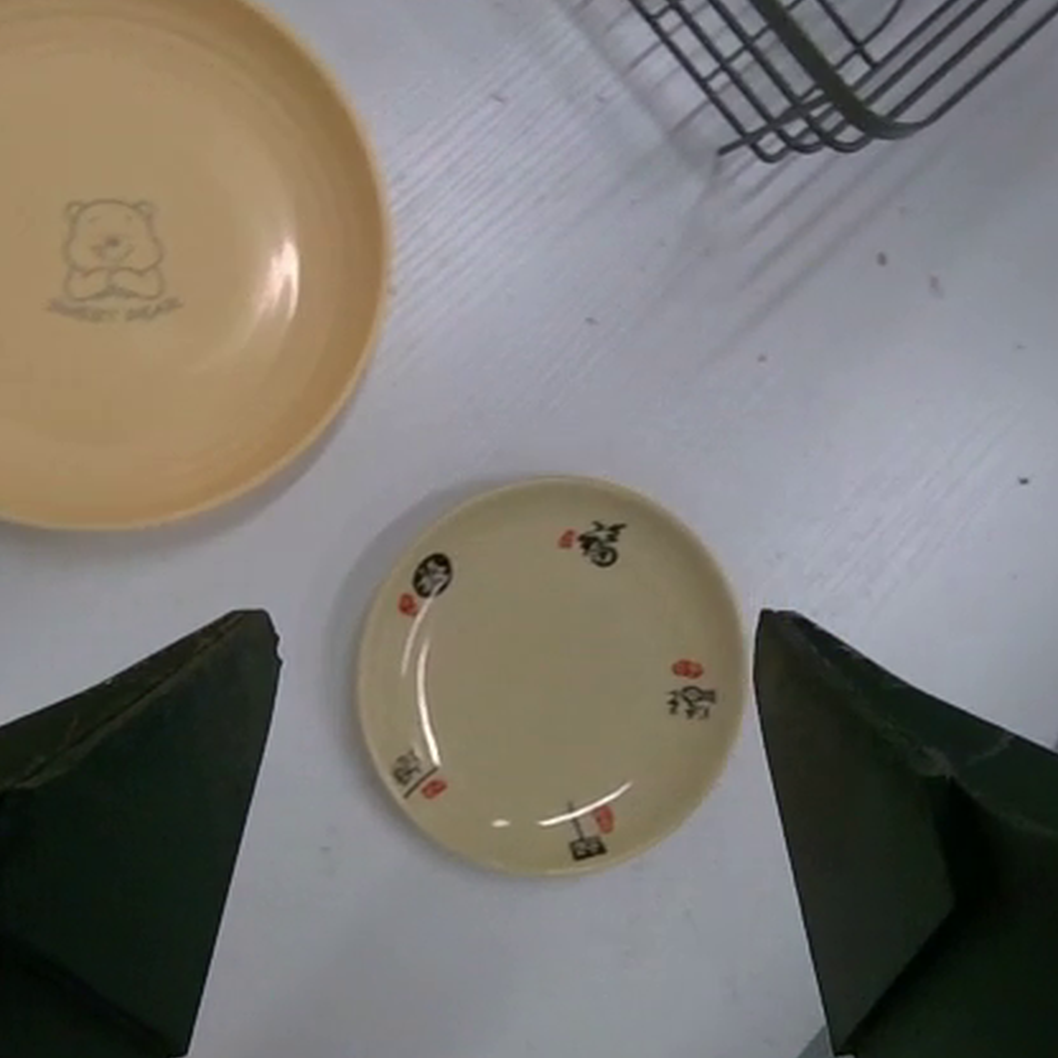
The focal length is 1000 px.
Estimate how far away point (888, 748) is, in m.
0.091
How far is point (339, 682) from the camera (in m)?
0.376
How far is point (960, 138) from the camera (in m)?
0.433
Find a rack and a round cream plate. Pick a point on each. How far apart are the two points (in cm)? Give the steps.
Rack: at (871, 52), depth ≈ 42.4 cm
Round cream plate: at (553, 662), depth ≈ 39.3 cm
Gap in the image plane ≈ 29.1 cm
Depth gap = 42.4 - 39.3 = 3.1 cm
Distance = √(gap in the image plane² + depth gap²) = √(29.1² + 3.1²) = 29.3 cm
